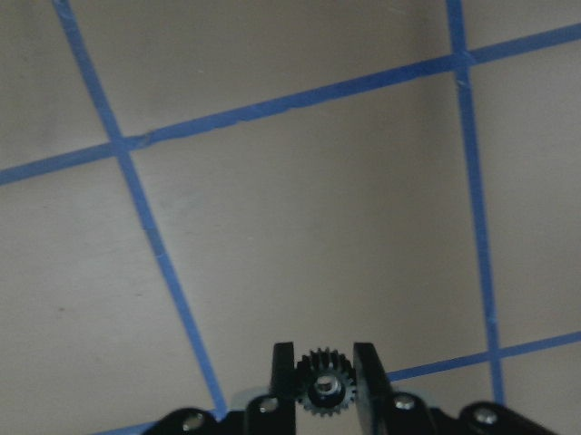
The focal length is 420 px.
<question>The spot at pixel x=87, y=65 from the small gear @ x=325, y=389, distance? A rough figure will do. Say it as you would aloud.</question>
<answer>two hundred forty-nine millimetres</answer>
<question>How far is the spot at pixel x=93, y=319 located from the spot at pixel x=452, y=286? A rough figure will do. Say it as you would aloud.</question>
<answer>two hundred eighty-seven millimetres</answer>
